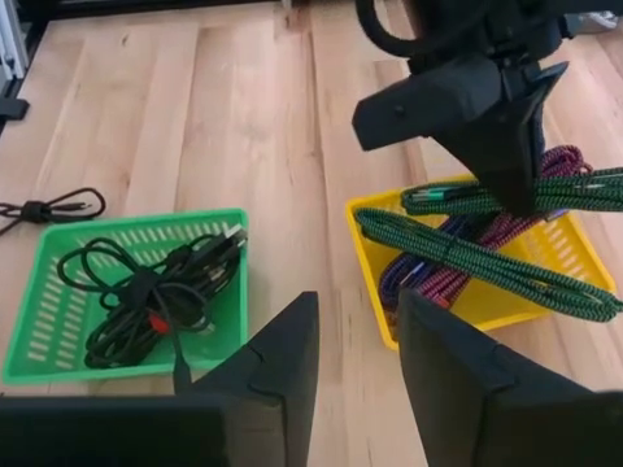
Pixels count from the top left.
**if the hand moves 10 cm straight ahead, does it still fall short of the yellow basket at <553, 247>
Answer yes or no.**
yes

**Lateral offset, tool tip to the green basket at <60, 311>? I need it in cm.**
left 20.1

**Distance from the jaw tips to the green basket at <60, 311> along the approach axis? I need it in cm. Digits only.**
16.8

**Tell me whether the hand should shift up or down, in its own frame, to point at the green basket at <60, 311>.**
down

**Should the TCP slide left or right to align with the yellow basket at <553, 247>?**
right

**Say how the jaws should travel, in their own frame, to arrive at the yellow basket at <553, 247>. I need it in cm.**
right 16.2, down 6.2, forward 19.4

